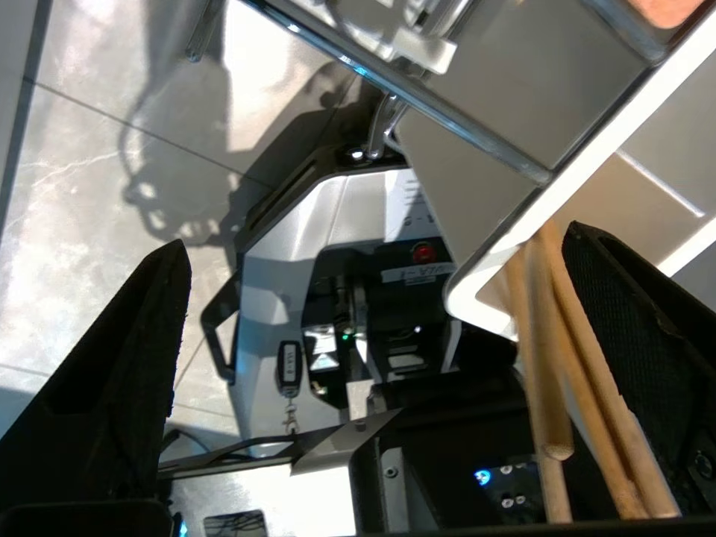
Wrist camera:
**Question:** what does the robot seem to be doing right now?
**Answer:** it seems to be handling some long tan sticks next to a white-edged rack or shelf.

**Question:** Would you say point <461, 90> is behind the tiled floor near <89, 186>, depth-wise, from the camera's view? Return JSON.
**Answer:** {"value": false}

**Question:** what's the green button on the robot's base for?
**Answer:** the button-like thing there is red, not green, and its use isn't clear

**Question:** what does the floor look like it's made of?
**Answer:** it looks like smooth, pale stone or ceramic tiles.

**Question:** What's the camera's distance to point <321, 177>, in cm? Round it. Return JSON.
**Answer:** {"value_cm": 52}

